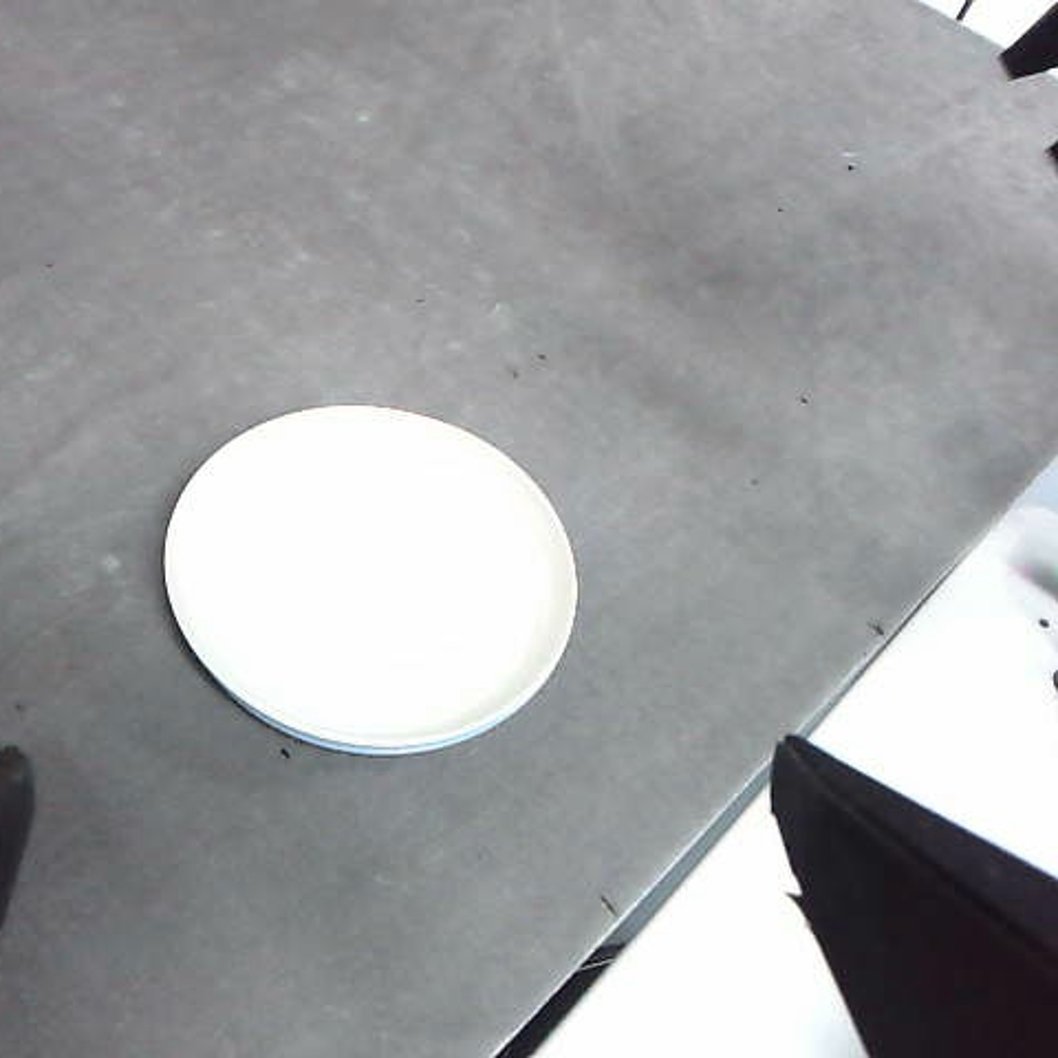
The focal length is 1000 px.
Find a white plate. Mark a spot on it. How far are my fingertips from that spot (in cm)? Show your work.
Where the fingertips would meet: pixel (414, 770), depth ~ 12.3 cm
White plate: pixel (373, 571), depth ~ 51.4 cm
Forward = object depth - fingertip depth = 51.4 - 12.3 = 39.1 cm
Right of the fingertips ~ -1.8 cm
Down from the fingertips ~ -0.8 cm
Straight-line distance = sqrt(forward**2 + right**2 + down**2) = sqrt(39.1**2 + (-1.8)**2 + (-0.8)**2) = 39.1 cm
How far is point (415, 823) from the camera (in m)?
0.453
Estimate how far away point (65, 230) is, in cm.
64.2
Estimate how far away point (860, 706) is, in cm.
50.8
